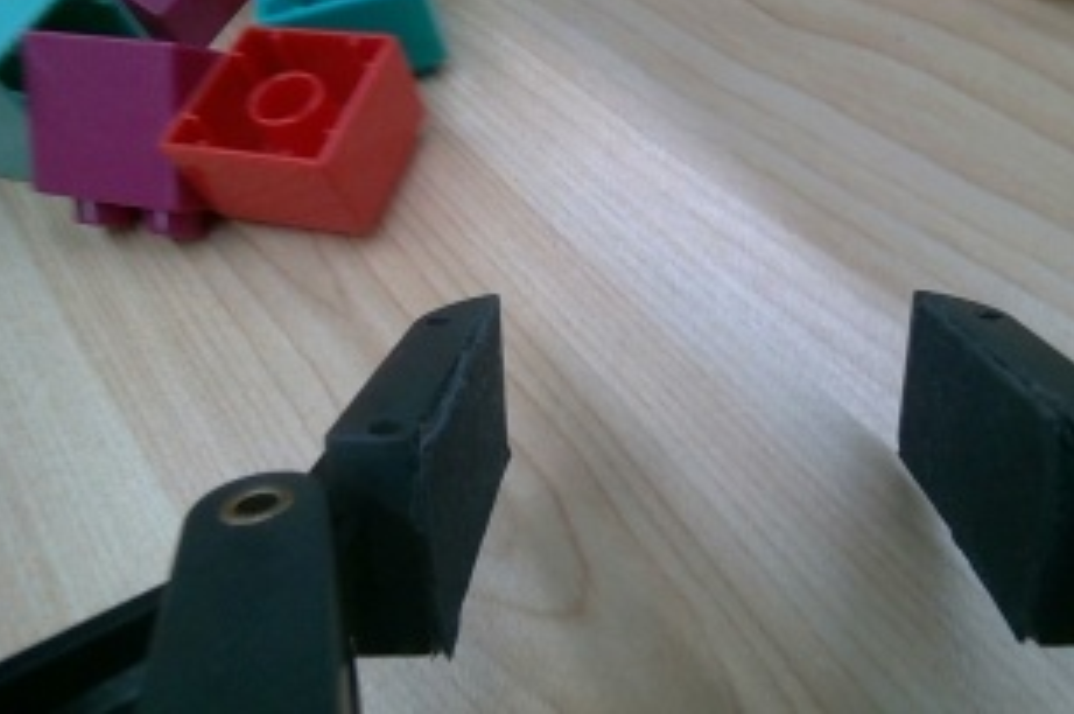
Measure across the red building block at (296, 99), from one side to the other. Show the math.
Real span ≈ 3.5 cm
Edges: (282, 221), (305, 33)
Span in the image = √((305 - 282)² + (221 - 33)²) = 189 px
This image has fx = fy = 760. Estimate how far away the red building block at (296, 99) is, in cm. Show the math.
Distance = focal length × real span / span in the image = 760 × 3.5 / 189 = 14.1 cm
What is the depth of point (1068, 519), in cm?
6.6
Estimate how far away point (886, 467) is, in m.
0.11
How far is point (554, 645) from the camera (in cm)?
10.3
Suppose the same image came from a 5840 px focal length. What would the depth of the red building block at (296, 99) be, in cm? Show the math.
Distance = focal length × real span / span in the image = 5840 × 3.5 / 189 = 108.1 cm
